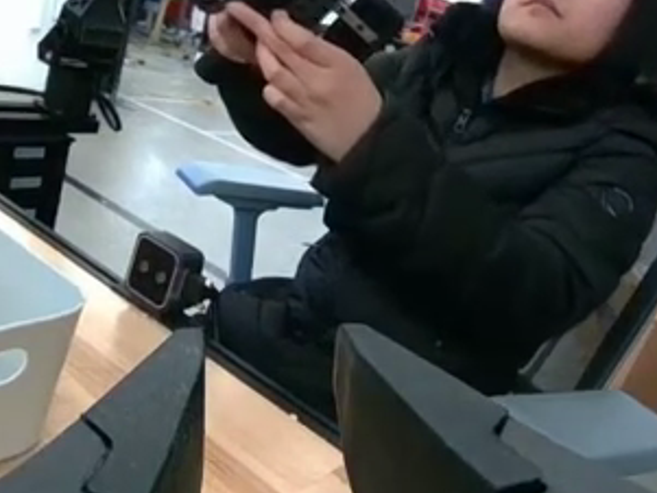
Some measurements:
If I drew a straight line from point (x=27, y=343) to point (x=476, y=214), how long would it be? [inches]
14.3 in.
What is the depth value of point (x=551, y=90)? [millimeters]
656 mm.
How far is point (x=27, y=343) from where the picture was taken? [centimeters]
29.0 cm.
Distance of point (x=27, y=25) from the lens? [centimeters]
310.2 cm.
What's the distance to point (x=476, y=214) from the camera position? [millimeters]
555 mm.
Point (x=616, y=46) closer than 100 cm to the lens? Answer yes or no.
Yes.
